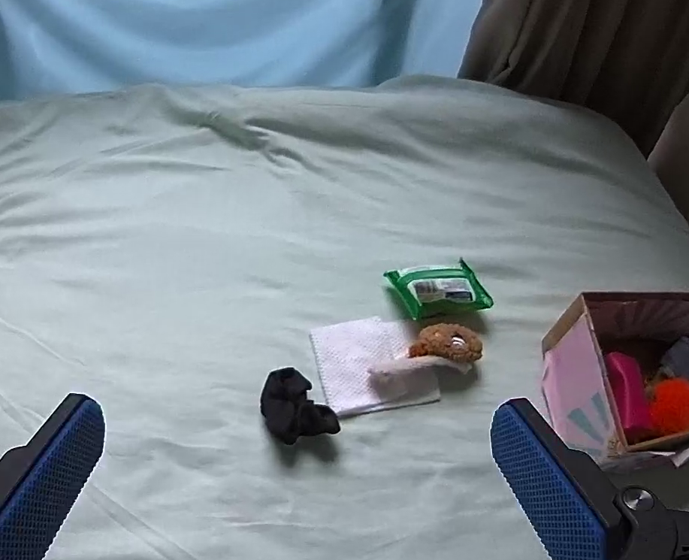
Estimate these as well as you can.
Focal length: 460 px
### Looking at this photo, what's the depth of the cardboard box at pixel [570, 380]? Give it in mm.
roughly 427mm

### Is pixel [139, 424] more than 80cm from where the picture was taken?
no

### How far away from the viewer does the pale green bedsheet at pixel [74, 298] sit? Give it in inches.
roughly 17.4in

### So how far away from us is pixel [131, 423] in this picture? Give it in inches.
roughly 14.8in

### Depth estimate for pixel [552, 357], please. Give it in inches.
roughly 18.7in

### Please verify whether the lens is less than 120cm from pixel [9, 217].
yes

